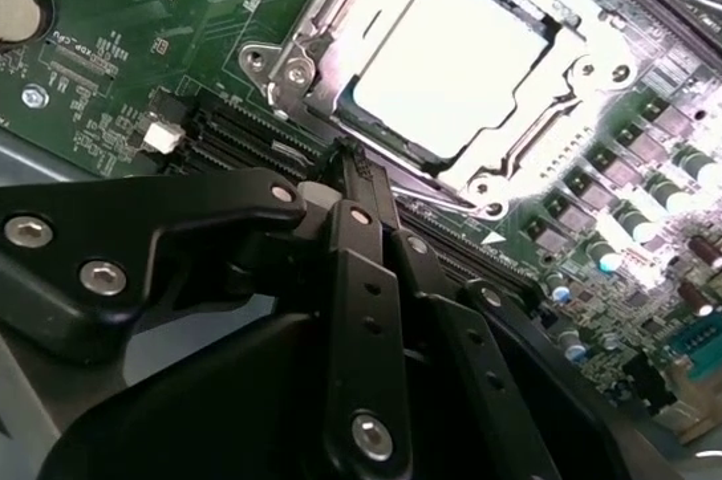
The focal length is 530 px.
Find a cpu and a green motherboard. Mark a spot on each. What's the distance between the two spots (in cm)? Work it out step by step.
Cpu: pixel (457, 65), depth ≈ 15.0 cm
Green motherboard: pixel (120, 48), depth ≈ 15.7 cm
Gap across the image ≈ 9.9 cm
Depth gap = 15.7 - 15.0 = 0.7 cm
Distance = √(gap across the image² + depth gap²) = √(9.9² + 0.7²) = 9.9 cm
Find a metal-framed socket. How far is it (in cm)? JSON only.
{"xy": [292, 65], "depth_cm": 15.3}
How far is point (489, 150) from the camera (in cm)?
16.6
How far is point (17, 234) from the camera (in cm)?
7.4
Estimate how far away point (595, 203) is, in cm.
17.4
